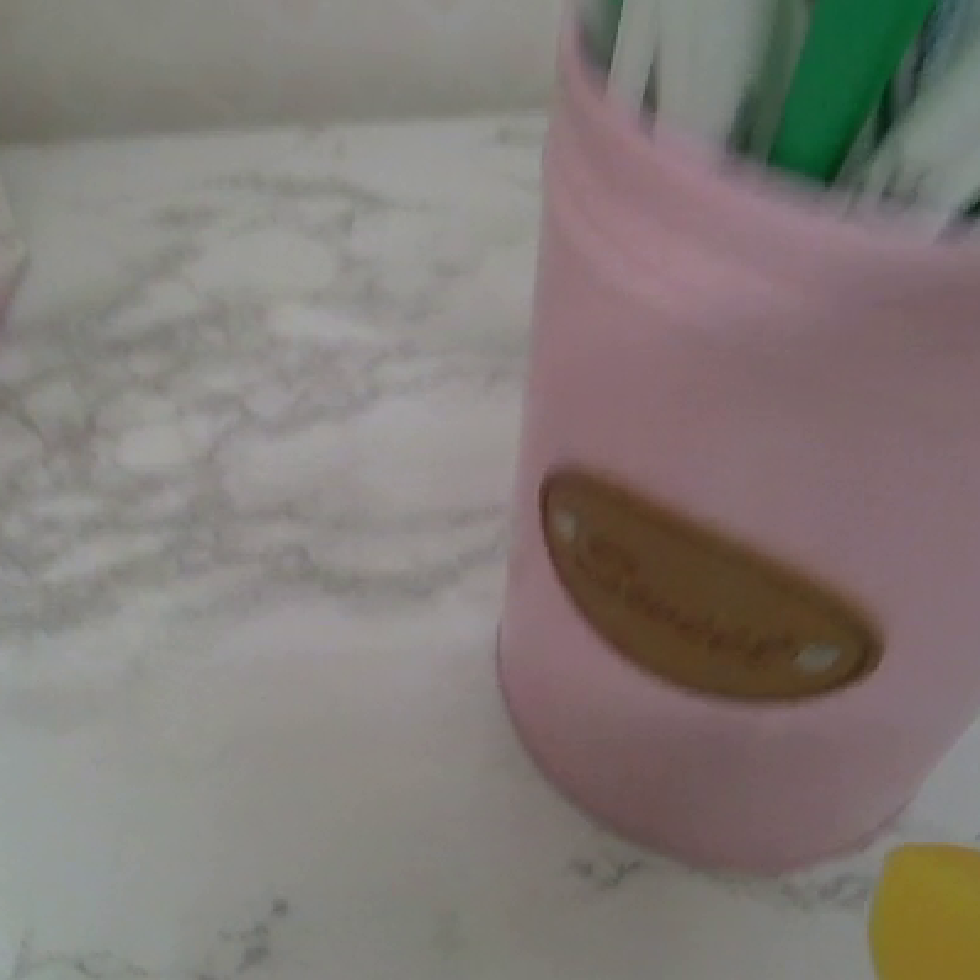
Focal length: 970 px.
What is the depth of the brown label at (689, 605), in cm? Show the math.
True size ≈ 5.3 cm
Opposite edges: (546, 536), (850, 682)
Apparent size = √((850 − 546)² + (682 − 536)²) = 337 px
Depth = focal length × true size ÷ apparent size = 970 × 5.3 ÷ 337 = 15.3 cm
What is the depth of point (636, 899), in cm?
20.6
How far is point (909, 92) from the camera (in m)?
0.088
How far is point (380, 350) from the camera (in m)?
0.328
